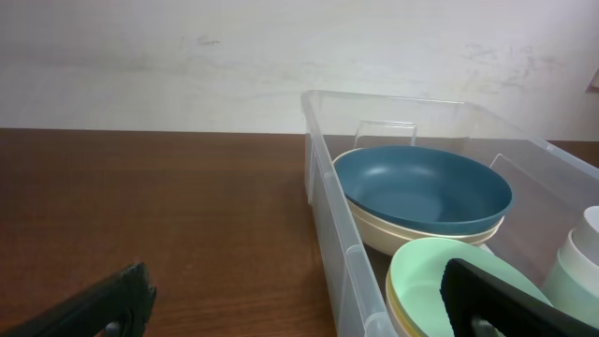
From the surface at (x=406, y=211) to the surface at (x=552, y=52) it is 23 in.
The distance separating the container located at (x=329, y=201) and the surface at (x=61, y=64) is roughly 22 in.
The distance from the camera to the container located at (x=329, y=201) is 8 in.
The distance between the lens and the surface at (x=552, y=52) is 26 in.
The camera depth at the surface at (x=542, y=44) is 26 in.
